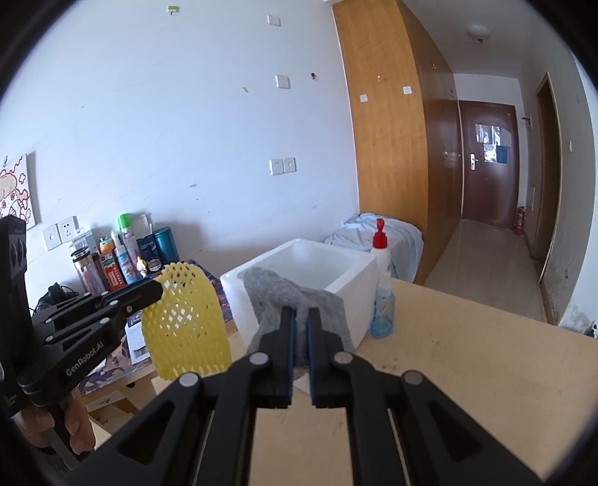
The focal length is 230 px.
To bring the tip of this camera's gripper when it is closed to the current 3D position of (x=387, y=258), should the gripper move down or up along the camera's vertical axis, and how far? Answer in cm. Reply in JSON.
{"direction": "up", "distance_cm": 2.9}

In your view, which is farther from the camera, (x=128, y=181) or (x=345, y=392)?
(x=128, y=181)

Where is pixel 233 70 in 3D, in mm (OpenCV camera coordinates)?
(-335, -922, 838)

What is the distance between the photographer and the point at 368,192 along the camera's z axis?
5.625 ft

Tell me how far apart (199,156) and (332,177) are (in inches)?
36.43

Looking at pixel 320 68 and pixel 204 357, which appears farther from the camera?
pixel 320 68

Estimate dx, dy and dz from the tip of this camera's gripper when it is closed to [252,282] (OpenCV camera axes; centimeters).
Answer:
(-3.0, -1.9, 0.9)

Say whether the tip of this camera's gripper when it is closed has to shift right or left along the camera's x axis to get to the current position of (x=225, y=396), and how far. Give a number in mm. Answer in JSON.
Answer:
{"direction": "left", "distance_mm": 22}

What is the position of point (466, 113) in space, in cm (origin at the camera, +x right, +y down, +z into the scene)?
(262.6, -221.7, 235.9)

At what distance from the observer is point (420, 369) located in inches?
11.74

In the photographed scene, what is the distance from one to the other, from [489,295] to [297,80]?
7.091 ft

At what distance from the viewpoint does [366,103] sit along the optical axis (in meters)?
1.389

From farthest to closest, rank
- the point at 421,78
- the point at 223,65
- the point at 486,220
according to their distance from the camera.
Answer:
the point at 486,220
the point at 421,78
the point at 223,65

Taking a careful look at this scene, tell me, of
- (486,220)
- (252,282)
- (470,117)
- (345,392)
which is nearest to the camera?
(345,392)

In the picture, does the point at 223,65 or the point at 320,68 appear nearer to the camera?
the point at 223,65

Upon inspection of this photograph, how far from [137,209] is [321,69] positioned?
1.452 m

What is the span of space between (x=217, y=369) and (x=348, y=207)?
1.692 metres

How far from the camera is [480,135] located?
7.741 feet

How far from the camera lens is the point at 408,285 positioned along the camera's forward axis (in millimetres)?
523

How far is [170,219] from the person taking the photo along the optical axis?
86.1cm

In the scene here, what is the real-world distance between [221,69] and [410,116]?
120.7 centimetres

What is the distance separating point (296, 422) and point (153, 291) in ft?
0.821

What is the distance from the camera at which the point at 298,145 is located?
4.101ft

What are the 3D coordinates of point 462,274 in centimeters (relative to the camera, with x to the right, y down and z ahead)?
(153.4, 18.7, 176.7)

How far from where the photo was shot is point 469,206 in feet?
9.738

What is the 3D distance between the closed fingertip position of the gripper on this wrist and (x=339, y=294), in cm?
14.8

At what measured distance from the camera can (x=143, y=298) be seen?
0.482 feet
